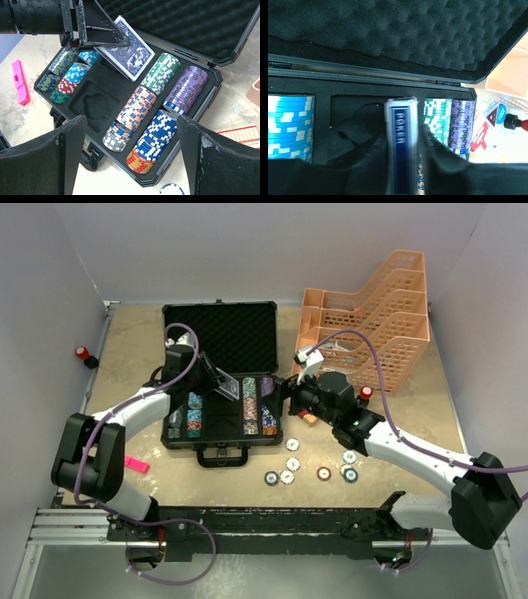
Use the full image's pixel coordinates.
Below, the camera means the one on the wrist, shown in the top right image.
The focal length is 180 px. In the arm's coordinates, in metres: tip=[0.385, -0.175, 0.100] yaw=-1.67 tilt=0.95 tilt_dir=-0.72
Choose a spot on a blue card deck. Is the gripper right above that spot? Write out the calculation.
Blue card deck: pixel (401, 134)
Where the gripper would land: (376, 117)
Gap right in the image ≈ -0.023 m (as if seen from straight overhead; perspective puts the point's pixel right of the landing spot)
Gap up in the image ≈ 0.006 m (as if seen from straight overhead; perspective puts the point's pixel below the landing spot)
Image right, in the arm's axes = (cos(yaw), sin(yaw)) = (cos(-1.67), sin(-1.67)) = (-0.099, -0.995)
Image up, in the arm's axes = (-sin(yaw), cos(yaw)) = (0.995, -0.099)
Move = gap right * image right + gap up * image up = -0.023 * (-0.099, -0.995) + 0.006 * (0.995, -0.099) = (0.008, 0.022) m
Goal = tip + move = (0.385, -0.175) + (0.008, 0.022) = (0.393, -0.153) m
Distance to move = sqrt(0.008^2 + 0.022^2) = 0.023 m
Lined up (within 0.02 m)? 0.023 >= 0.02, so no
